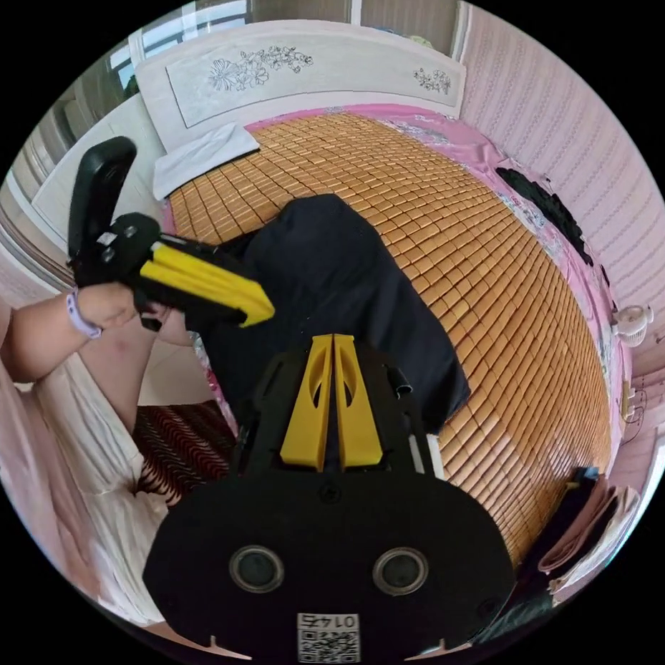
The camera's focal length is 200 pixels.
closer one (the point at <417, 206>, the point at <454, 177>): the point at <417, 206>
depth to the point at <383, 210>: 383 mm
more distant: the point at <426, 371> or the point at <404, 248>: the point at <404, 248>
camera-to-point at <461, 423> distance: 260 mm
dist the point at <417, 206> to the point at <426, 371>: 375 mm
